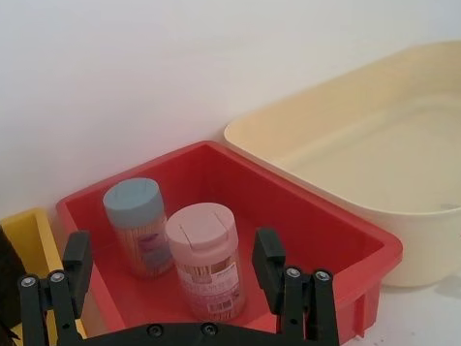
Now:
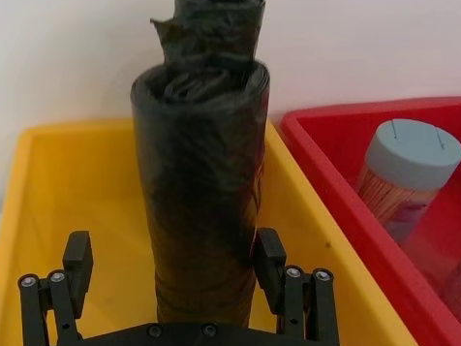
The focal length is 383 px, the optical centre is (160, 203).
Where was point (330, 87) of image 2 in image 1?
[84, 173]
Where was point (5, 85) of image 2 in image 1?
out of view
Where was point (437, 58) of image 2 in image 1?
[150, 130]
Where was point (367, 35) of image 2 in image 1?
[87, 133]
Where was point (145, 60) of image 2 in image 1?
out of view
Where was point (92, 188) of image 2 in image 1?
out of view
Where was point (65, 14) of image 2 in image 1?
out of view
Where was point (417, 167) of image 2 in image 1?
[127, 213]
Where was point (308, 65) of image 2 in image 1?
[56, 165]
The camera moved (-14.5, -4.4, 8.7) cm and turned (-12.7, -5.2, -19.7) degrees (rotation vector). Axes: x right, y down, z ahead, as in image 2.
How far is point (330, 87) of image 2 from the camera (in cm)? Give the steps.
Match in image 1: (84, 173)
Lens distortion: small
With the camera's turn undone = (84, 173) rotated by (12.7, 5.2, 19.7) degrees = (146, 68)
Parallax in x = 146 - 330 = -184 px
Pixels from centre = 146 - 160 = -14 px
Depth = (focal length * move right - pixels from centre * move ahead) / parallax = (383 * (-14.5) - (-14) * 8.7) / (-184) = (-5553.5 - (-121.8)) / (-184) = -5431.7 / (-184) = 29.5 cm
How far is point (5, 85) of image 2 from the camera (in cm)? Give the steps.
Match in image 1: out of view, so can't triangulate
Estimated depth ≈ 25.8 cm
